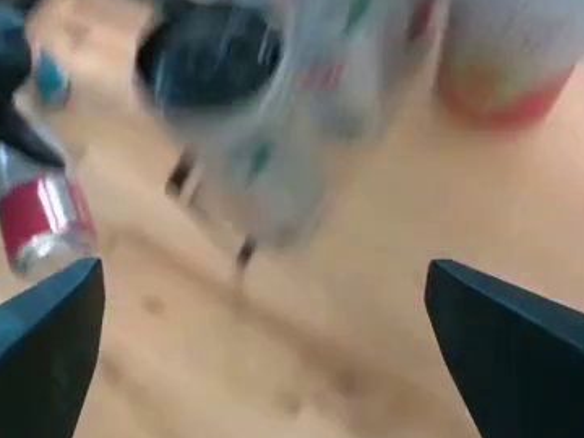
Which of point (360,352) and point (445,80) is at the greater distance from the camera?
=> point (360,352)
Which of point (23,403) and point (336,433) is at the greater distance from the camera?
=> point (336,433)
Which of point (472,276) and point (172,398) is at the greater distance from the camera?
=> point (172,398)
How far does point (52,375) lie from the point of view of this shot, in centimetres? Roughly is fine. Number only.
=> 8
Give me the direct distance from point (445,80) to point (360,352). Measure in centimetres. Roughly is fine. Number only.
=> 23
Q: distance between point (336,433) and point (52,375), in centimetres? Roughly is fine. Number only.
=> 37
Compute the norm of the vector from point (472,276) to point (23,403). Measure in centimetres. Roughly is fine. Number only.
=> 8
